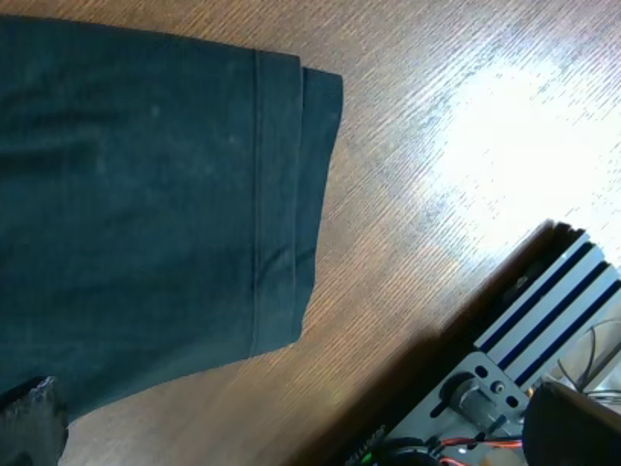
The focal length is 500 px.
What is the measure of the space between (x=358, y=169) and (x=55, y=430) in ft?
0.750

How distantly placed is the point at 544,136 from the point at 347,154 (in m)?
0.130

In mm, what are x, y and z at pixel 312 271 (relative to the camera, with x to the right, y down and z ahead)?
(1, 23, 298)

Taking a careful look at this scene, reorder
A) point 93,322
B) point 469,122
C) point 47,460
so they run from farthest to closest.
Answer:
point 469,122 > point 93,322 > point 47,460

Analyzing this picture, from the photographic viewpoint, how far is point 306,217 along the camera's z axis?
11.50 inches

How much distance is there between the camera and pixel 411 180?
30.3 centimetres

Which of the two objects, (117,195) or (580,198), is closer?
(117,195)

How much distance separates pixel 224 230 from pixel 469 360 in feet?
0.562

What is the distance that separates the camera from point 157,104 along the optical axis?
255mm

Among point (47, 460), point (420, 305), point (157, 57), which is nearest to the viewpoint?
point (47, 460)

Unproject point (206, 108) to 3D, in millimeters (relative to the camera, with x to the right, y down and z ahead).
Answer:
(-56, -66, 261)

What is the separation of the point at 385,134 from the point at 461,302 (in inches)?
4.94

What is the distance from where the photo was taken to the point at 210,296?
0.285 meters

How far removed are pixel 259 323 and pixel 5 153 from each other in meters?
0.165

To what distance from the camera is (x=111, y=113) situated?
252 mm

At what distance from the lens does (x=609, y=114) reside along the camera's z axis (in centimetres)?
32.3

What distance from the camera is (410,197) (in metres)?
0.306

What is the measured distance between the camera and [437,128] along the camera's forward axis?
29.9 centimetres

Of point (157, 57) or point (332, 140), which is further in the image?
point (332, 140)

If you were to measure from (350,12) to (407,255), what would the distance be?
0.148m

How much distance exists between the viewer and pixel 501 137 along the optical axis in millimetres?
309

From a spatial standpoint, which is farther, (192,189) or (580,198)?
(580,198)

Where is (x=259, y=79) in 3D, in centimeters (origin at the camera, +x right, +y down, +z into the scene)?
(-2.7, -8.2, 26.2)
